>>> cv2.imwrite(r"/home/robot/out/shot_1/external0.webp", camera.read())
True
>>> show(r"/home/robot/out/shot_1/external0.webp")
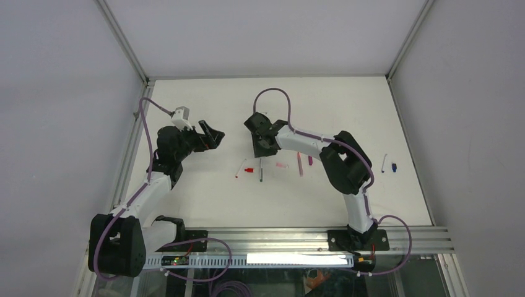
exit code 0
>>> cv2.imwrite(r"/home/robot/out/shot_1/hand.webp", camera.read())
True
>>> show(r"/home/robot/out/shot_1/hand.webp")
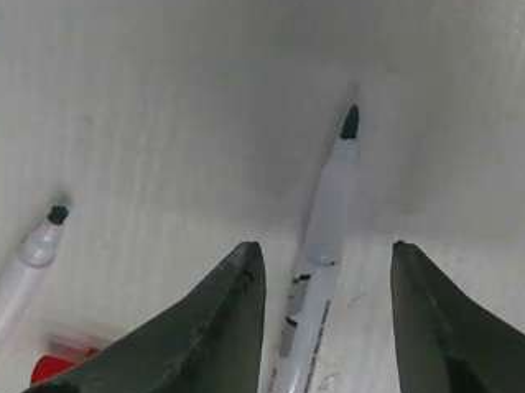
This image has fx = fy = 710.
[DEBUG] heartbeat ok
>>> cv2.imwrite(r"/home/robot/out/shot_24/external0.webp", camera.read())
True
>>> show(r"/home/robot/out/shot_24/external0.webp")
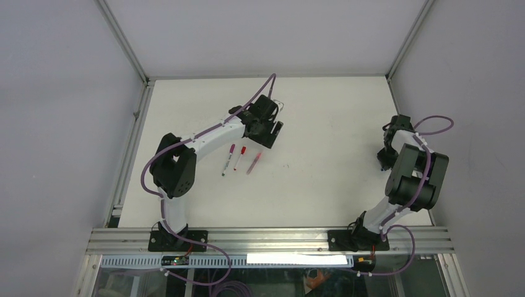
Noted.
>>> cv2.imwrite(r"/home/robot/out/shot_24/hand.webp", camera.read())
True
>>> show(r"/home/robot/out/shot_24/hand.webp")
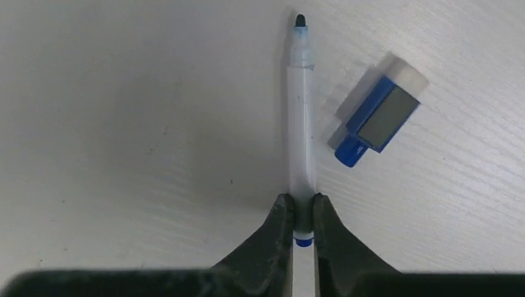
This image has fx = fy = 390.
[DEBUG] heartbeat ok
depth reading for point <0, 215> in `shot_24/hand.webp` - 15.0 centimeters
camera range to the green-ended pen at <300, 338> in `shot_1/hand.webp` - 17.6 centimeters
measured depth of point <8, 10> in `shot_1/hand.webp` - 15.4 centimeters
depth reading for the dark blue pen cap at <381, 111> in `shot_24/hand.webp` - 12.9 centimeters
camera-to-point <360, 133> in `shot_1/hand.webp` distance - 15.0 centimeters
